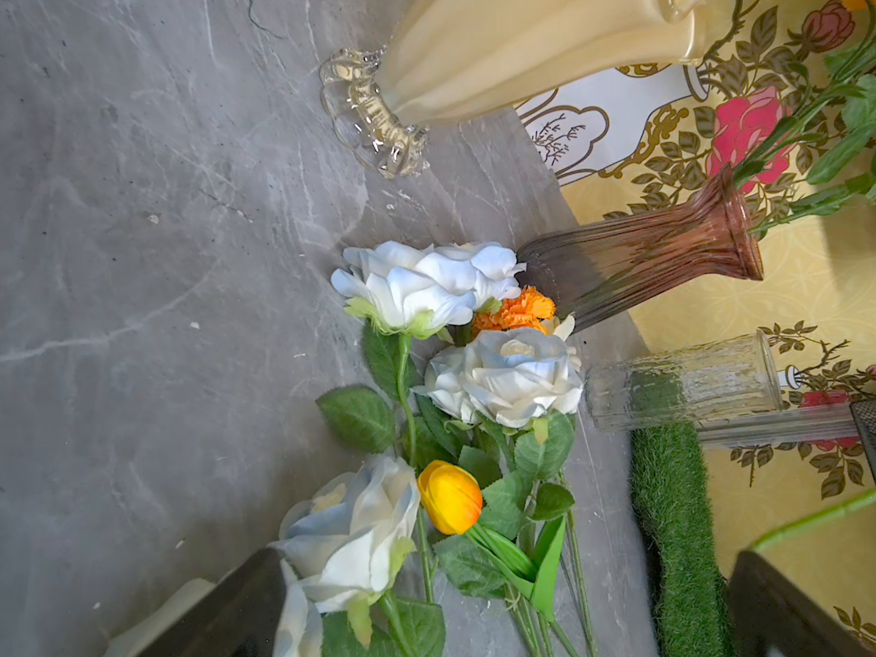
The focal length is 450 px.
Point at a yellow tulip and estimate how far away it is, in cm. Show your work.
Location: (448, 487)
Endpoints: (432, 462), (469, 528)
Apparent size = sqrt((469 - 432)**2 + (528 - 462)**2) = 76 px
True size ~ 4.4 cm
Distance = focal length * true size / apparent size = 450 * 4.4 / 76 = 26.1 cm
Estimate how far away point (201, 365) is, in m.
0.217
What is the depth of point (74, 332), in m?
0.182
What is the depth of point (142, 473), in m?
0.190
